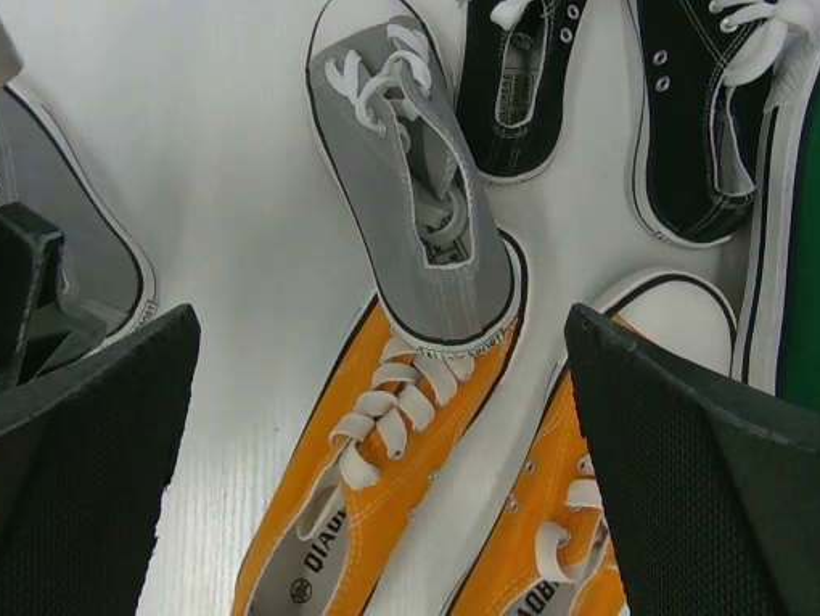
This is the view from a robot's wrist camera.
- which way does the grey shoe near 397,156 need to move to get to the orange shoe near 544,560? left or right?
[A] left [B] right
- [B] right
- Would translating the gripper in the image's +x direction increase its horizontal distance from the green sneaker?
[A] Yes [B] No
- [B] No
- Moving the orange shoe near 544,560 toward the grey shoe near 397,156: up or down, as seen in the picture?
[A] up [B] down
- [A] up
